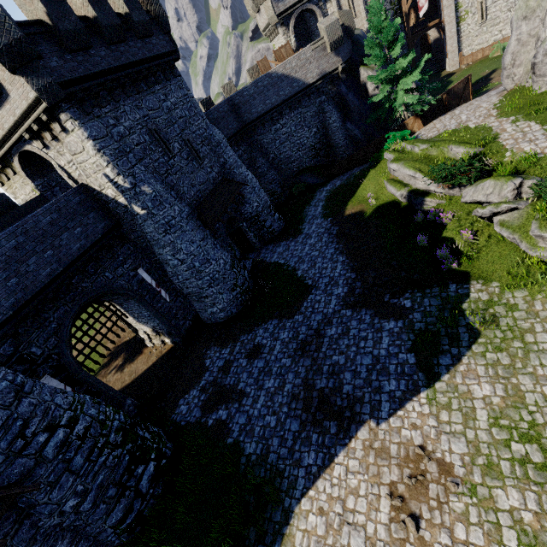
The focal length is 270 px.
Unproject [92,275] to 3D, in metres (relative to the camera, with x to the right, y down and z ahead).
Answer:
(-9.80, 0.12, 14.82)

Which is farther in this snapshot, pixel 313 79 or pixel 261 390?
pixel 313 79

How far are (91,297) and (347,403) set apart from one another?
13.7 meters

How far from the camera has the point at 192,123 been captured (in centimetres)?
1894

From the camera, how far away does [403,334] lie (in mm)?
11312

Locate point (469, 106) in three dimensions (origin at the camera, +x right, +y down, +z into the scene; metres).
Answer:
(14.87, -12.67, 20.73)

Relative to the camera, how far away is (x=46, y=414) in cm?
964

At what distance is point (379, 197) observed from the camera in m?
20.0

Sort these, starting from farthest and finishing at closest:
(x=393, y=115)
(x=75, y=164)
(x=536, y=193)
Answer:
(x=393, y=115) > (x=75, y=164) > (x=536, y=193)

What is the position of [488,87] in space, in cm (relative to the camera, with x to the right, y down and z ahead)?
(2073, -1793, 2638)

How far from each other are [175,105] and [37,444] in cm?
1884

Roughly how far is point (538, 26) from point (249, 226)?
2209cm

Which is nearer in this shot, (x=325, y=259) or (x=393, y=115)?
(x=325, y=259)

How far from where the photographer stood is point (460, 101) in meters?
23.7

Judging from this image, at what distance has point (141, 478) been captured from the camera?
11461 millimetres

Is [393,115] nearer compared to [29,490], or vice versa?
[29,490]

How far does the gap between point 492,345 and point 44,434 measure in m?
15.7

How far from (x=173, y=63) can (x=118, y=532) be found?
24799 millimetres

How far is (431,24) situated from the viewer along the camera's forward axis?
3503 centimetres

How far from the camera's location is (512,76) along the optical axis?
18188mm

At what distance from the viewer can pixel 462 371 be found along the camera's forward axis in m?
9.34

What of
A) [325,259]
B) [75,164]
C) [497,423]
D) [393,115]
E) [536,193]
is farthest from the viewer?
[393,115]

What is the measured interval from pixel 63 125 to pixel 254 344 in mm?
14196
